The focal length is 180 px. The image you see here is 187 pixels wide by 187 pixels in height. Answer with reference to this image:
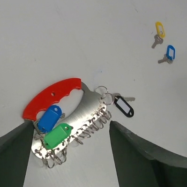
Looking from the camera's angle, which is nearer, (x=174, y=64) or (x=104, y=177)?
(x=104, y=177)

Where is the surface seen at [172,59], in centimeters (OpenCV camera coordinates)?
(18.5, -7.9, 46.3)

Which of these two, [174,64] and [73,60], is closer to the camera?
[73,60]

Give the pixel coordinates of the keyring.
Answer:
(86, 111)

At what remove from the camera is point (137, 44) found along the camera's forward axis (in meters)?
0.43

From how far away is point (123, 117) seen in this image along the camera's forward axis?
1.102 feet

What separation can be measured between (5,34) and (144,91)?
0.28 m

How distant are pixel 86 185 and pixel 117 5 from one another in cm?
38.9

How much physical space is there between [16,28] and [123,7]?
27.0cm

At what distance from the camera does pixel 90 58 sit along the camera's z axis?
1.141 feet

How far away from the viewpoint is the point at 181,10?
57.9cm

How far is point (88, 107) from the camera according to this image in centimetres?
30.7

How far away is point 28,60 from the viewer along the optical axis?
285 mm

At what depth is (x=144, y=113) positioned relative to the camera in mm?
364

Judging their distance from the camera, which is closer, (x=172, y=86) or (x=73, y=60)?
(x=73, y=60)

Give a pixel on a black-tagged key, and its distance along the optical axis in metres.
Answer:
(124, 107), 0.344 metres

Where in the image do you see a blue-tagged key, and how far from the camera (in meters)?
[49,119], 0.262 meters

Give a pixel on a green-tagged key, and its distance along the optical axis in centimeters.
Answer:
(58, 135), 26.0 centimeters

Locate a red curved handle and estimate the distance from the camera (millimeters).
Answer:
(53, 95), 286 millimeters

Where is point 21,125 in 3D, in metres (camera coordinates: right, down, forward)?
(-0.052, 0.023, 0.126)

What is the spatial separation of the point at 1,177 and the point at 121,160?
0.07 meters

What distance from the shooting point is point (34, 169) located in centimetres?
23.2
